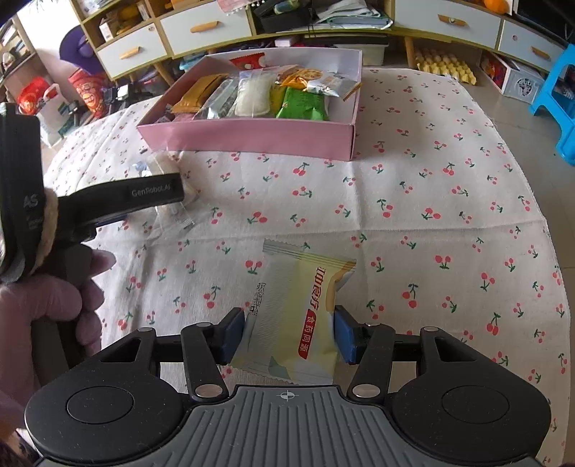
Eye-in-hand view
[request] What distance separates point column 268, row 202 from point column 327, row 404 in mm? Digits only.
[reply] 196
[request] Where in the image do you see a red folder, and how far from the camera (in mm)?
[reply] no red folder in this image
[request] Could you estimate how far the yellow packet @ column 298, row 316 is from the camera in mm? Digits only.
[reply] 121
